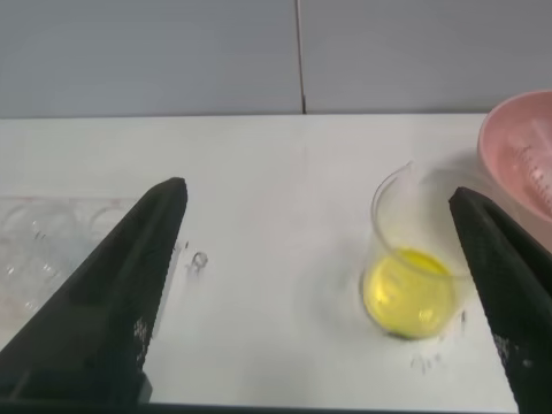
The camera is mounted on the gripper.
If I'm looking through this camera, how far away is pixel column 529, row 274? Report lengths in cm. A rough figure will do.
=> 8 cm.
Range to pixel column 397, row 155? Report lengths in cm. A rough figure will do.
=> 38 cm.
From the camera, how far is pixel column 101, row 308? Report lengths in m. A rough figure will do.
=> 0.08 m.
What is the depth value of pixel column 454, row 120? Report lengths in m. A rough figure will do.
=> 0.40 m.
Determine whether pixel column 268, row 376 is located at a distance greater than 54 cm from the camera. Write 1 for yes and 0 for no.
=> 0
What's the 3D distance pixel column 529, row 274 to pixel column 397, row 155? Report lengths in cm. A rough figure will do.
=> 31 cm.
